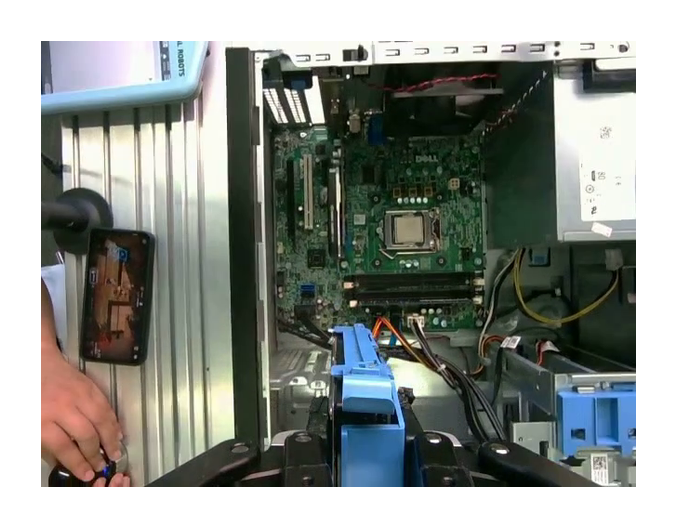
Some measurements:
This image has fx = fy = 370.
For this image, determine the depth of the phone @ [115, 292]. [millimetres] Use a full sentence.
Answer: From where the picture was taken, the phone @ [115, 292] is about 446 millimetres away.
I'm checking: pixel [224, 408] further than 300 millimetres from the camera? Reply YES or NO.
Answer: YES
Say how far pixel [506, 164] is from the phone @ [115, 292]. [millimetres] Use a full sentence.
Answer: A string stretched from pixel [506, 164] to the phone @ [115, 292] would measure 473 millimetres.
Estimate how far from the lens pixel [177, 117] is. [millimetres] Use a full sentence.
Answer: Pixel [177, 117] has a depth from the camera of 456 millimetres.
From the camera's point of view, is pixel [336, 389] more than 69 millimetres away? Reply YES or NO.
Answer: YES
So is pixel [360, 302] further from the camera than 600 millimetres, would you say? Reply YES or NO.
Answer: NO
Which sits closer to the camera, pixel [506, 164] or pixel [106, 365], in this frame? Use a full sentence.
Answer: Between pixel [506, 164] and pixel [106, 365], the one that comes first in depth is pixel [506, 164].
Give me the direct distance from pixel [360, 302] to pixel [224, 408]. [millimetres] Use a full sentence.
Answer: From pixel [360, 302] to pixel [224, 408] it is 218 millimetres.
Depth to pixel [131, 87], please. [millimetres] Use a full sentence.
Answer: Relative to the camera, pixel [131, 87] sits at a depth of 423 millimetres.
